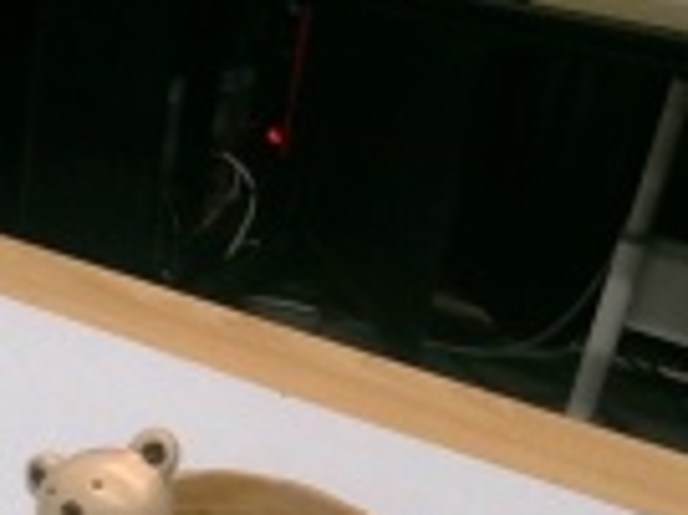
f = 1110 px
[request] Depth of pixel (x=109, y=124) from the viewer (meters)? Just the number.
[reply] 1.586
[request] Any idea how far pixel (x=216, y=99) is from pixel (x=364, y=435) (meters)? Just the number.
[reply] 1.586
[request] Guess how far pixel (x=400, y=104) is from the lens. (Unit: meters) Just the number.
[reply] 1.694
